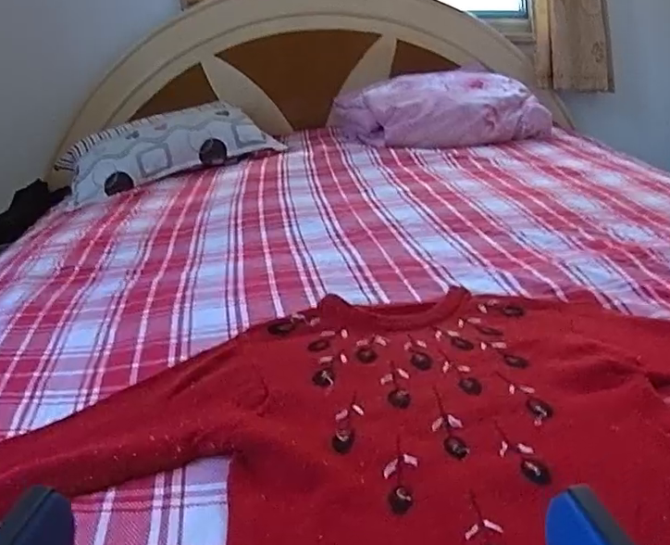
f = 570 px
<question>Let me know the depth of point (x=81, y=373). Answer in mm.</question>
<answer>It's about 570 mm away.</answer>
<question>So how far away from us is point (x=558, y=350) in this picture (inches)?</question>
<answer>The depth is 20.0 in.</answer>
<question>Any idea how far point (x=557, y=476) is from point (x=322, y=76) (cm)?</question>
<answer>Around 170.9 cm.</answer>
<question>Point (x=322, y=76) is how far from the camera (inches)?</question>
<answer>Point (x=322, y=76) sits about 72.7 in away.</answer>
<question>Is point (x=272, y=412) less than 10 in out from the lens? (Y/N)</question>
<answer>N</answer>
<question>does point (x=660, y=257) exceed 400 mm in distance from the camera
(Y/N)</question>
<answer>Y</answer>
